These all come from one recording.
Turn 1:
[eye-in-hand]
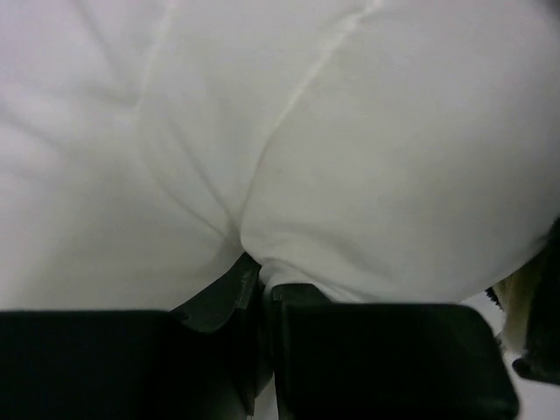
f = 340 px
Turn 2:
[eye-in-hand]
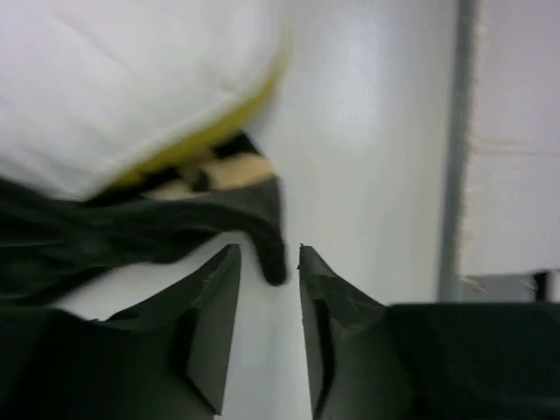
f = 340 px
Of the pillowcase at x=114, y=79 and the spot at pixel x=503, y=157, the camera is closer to the pillowcase at x=114, y=79.
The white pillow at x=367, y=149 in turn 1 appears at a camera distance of 5.3 inches.
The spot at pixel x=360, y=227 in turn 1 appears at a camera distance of 4.9 inches.
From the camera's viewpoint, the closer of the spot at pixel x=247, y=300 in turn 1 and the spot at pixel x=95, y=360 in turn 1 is the spot at pixel x=95, y=360 in turn 1.
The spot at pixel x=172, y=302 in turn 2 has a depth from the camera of 3.3 inches.
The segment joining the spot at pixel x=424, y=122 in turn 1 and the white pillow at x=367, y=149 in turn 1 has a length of 0.9 inches.
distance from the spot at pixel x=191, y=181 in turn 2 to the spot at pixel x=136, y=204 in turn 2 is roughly 1.4 inches
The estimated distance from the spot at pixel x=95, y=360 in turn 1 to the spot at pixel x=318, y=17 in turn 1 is 5.6 inches.
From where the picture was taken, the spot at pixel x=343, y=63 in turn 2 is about 12.0 inches away.
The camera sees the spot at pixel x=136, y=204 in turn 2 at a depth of 8.0 inches.
